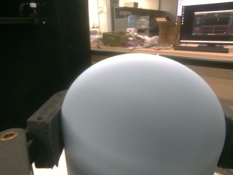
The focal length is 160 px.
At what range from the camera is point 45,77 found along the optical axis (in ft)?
4.38

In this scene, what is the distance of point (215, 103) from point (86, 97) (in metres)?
0.06

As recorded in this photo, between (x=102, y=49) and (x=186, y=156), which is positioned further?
(x=102, y=49)

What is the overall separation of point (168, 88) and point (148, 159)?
30mm

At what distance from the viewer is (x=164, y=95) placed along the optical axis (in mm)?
66

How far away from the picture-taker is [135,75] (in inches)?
2.80

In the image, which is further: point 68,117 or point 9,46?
point 9,46

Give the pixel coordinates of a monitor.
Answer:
(217,22)

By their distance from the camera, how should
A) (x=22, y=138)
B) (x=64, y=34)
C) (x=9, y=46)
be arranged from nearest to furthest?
1. (x=22, y=138)
2. (x=9, y=46)
3. (x=64, y=34)

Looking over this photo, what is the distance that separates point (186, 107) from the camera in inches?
2.58

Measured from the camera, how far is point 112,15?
358.6cm

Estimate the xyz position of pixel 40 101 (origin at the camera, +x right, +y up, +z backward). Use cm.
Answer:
(-65.0, -12.1, -134.8)

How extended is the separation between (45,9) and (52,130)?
140.0 cm

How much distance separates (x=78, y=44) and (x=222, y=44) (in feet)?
4.42

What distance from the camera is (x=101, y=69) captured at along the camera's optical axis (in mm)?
76

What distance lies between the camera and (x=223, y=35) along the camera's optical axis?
1.47m

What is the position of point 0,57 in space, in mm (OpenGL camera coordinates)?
(-799, 203, -1079)

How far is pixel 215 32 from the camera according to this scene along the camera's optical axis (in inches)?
59.05
